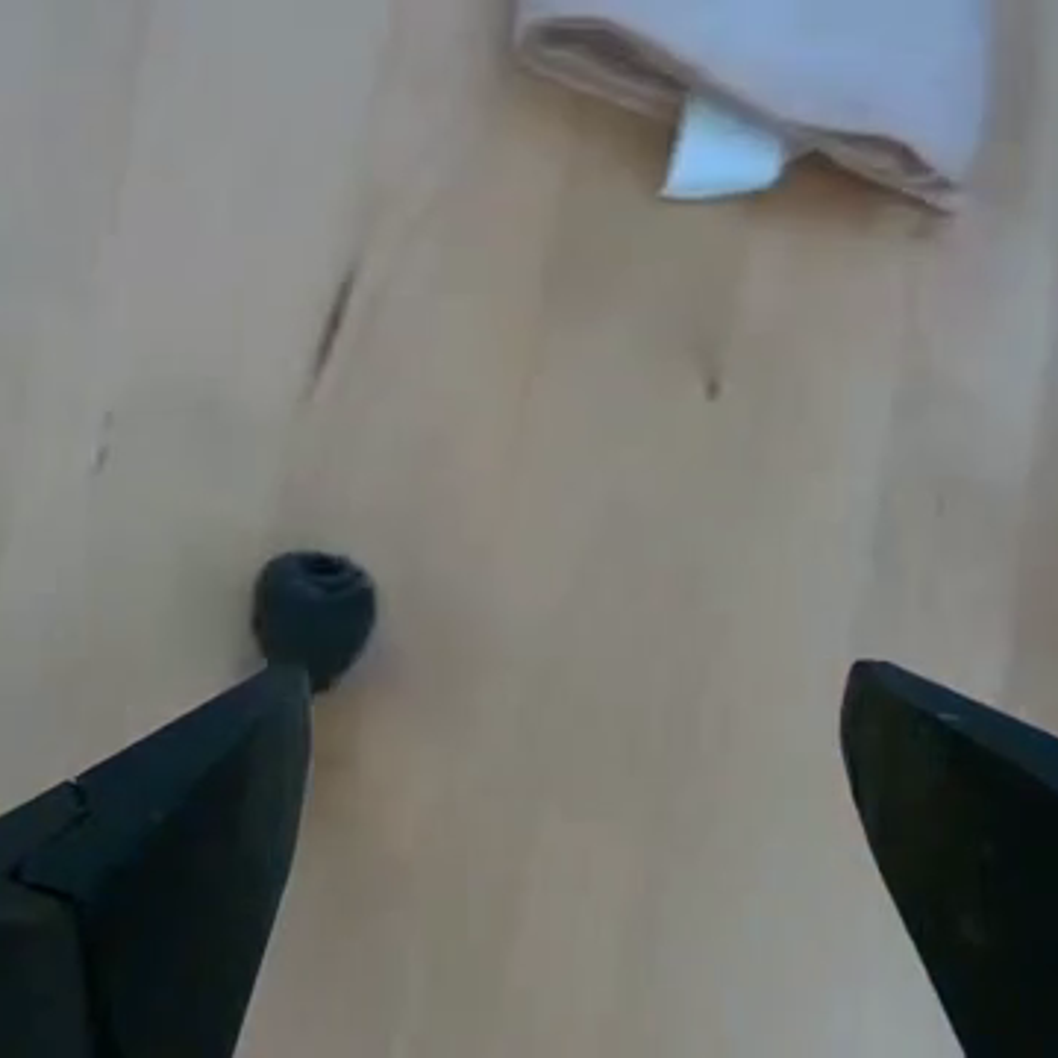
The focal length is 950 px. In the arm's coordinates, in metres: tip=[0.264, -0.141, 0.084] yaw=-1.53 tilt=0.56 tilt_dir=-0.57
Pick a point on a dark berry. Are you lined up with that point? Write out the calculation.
Dark berry: at (310, 606)
Where the gripper would land: (363, 672)
Error right in the picture ≈ -0.014 m
Error up in the picture ≈ 0.013 m
Picture right, in the arm's axes = (cos(yaw), sin(yaw)) = (cos(-1.53), sin(-1.53)) = (0.041, -0.999)
Picture up, in the arm's axes = (-sin(yaw), cos(yaw)) = (0.999, 0.041)
Move = error right · picture right + error up · picture up = -0.014 · (0.041, -0.999) + 0.013 · (0.999, 0.041) = (0.012, 0.015) m
Target = tip + move = (0.264, -0.141) + (0.012, 0.015) = (0.276, -0.126) m
Distance to move = √(0.012² + 0.015²) = 0.019 m
Lined up (within 0.02 m)? 0.019 < 0.02, so yes
